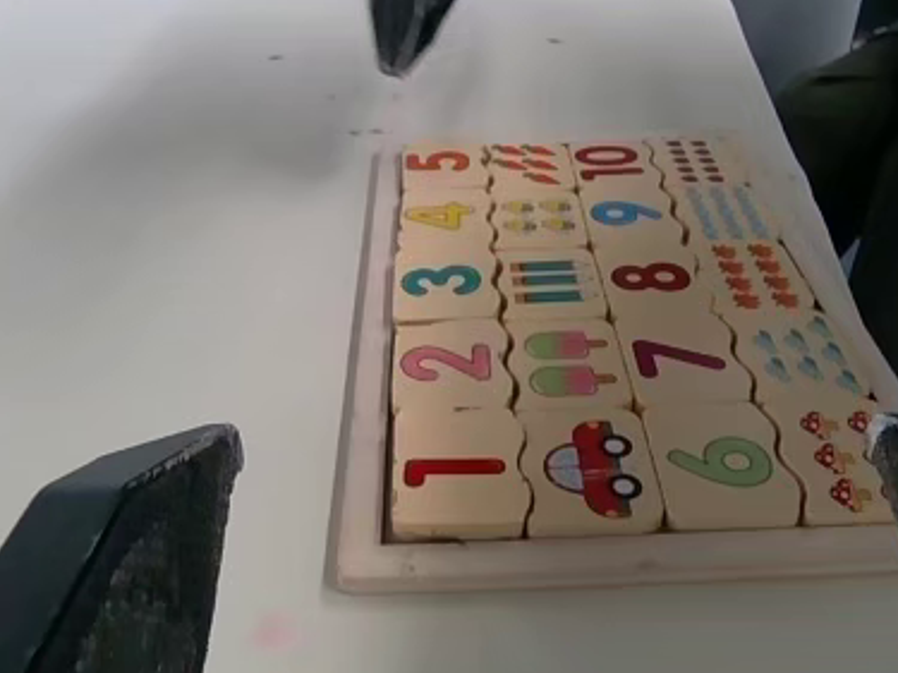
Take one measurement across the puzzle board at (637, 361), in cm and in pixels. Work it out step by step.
True size ≈ 13.0 cm
Edge pixels: (350, 370), (876, 354)
Apparent size = sqrt((876 - 350)^2 + (370 - 354)^2) = 526 px
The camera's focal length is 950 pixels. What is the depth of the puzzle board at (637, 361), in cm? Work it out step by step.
Depth = focal length * true size / apparent size = 950 * 13.0 / 526 = 23.5 cm
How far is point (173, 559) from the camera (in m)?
0.08
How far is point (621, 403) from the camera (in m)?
0.22
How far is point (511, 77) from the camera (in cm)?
39.9
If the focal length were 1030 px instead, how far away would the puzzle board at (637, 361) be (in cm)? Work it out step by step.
Depth = focal length * true size / apparent size = 1030 * 13.0 / 526 = 25.5 cm
